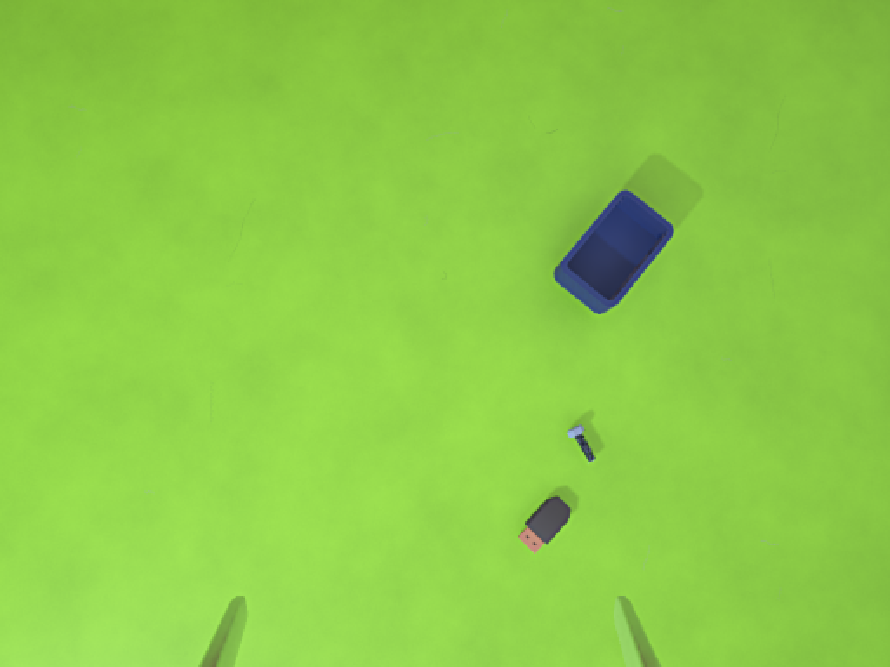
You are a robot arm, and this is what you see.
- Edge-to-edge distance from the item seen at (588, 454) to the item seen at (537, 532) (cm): 2.8
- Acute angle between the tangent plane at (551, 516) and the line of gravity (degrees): 89
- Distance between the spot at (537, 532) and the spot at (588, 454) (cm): 5.7
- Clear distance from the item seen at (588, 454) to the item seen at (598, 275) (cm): 7.4
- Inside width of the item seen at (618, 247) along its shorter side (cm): 3.7
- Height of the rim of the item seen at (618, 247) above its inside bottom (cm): 2.1
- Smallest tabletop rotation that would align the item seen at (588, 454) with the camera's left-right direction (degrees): 61
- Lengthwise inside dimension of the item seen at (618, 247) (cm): 6.2
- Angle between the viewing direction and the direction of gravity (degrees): 9
